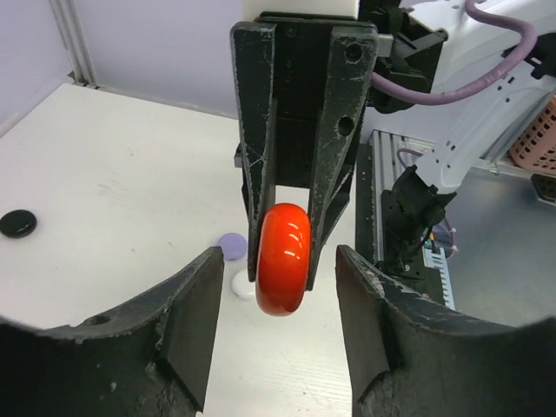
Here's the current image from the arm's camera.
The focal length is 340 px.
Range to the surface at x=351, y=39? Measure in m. I'd say 0.151m.
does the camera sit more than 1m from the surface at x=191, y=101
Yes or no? No.
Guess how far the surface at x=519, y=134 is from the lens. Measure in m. It's about 0.779m away.
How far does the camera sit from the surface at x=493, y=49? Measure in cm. Roughly 31.9cm.
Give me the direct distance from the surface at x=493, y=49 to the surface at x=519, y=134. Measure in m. Looks like 0.578m.
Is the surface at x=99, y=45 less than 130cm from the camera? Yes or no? Yes.
